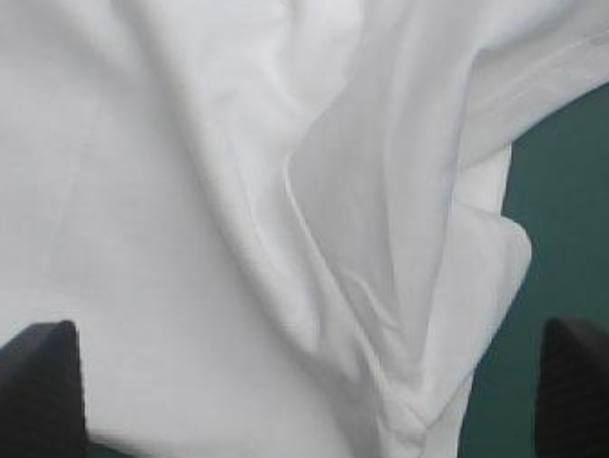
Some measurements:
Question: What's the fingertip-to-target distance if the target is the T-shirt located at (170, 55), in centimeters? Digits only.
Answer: 20.2

